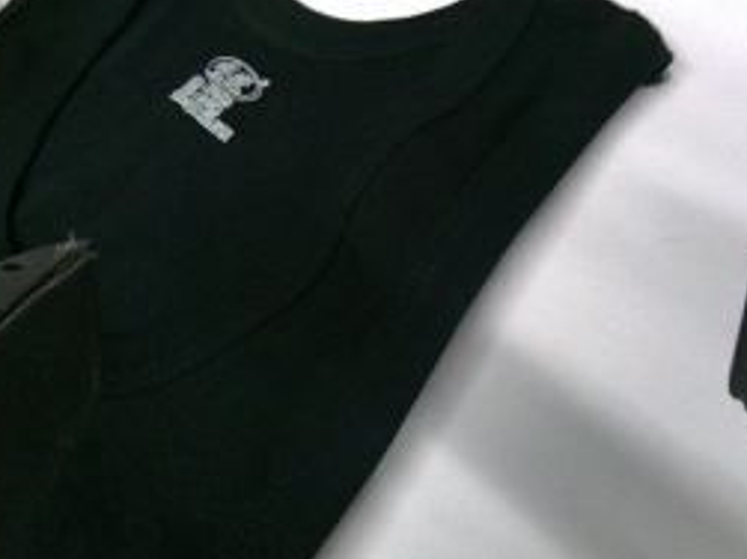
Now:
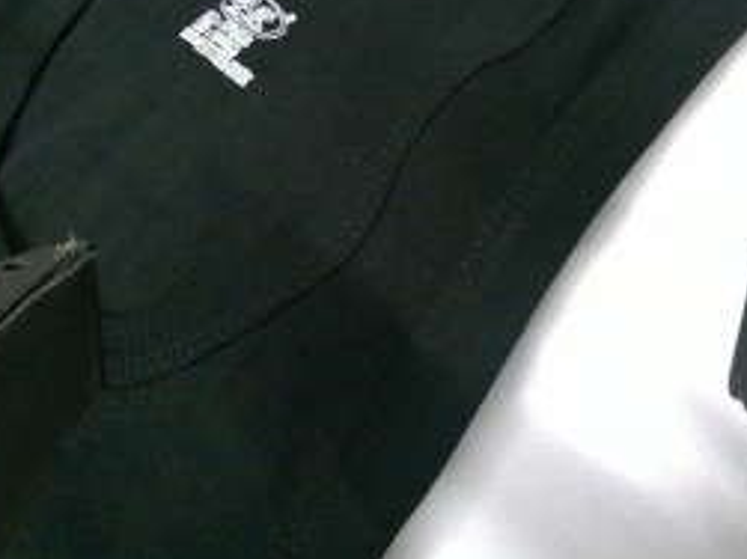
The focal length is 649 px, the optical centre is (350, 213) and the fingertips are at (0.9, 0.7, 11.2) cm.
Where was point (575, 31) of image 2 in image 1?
[494, 98]
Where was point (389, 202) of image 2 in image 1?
[343, 239]
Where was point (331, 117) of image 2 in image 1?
[298, 168]
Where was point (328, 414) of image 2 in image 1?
[295, 413]
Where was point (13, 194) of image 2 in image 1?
[27, 234]
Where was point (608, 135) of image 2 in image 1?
[516, 185]
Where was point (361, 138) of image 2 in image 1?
[321, 186]
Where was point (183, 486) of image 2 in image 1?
[175, 476]
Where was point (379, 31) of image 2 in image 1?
[338, 95]
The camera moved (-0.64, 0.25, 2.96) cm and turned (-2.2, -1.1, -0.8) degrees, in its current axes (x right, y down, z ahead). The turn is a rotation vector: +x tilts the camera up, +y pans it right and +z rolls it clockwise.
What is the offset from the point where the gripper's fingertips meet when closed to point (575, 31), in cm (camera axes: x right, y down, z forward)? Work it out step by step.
Match in image 1: (494, 98)
Lens distortion: small
With the camera's turn undone = (494, 98) rotated by (2.2, 1.1, 0.8) degrees = (510, 74)
Parallax in x = 510 - 575 = -65 px
Pixels from centre = 510 - 350 = 160 px
Depth = (focal length · move right - pixels from centre · move ahead) / parallax = (649 · (-0.64) - 160 · 2.96) / (-65) = (-415.36 - 473.6) / (-65) = -888.96 / (-65) = 13.7 cm
Right of the camera = (x - centre x) · depth / focal length = (575 - 350) · 13.7 / 649 = 4.7 cm
Down from the camera = (y - centre y) · depth / focal length = (31 - 213) · 13.7 / 649 = -3.8 cm
Offset = (right, down, depth) - fingertips = (4.7, -3.8, 13.7) - (0.9, 0.7, 11.2) = (3.8, -4.5, 2.5) cm
Between the fingers? no
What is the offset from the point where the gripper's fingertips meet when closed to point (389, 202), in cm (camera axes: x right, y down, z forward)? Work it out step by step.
Match in image 1: (343, 239)
Lens distortion: small
With the camera's turn undone = (343, 239) rotated by (2.2, 1.1, 0.8) degrees = (355, 214)
Parallax in x = 355 - 389 = -34 px
Pixels from centre = 355 - 350 = 5 px
Depth = (focal length · move right - pixels from centre · move ahead) / parallax = (649 · (-0.64) - 5 · 2.96) / (-34) = (-415.36 - 14.8) / (-34) = -430.16 / (-34) = 12.7 cm
Right of the camera = (x - centre x) · depth / focal length = (389 - 350) · 12.7 / 649 = 0.8 cm
Down from the camera = (y - centre y) · depth / focal length = (202 - 213) · 12.7 / 649 = -0.2 cm
Offset = (right, down, depth) - fingertips = (0.8, -0.2, 12.7) - (0.9, 0.7, 11.2) = (-0.1, -0.9, 1.5) cm
Between the fingers? no
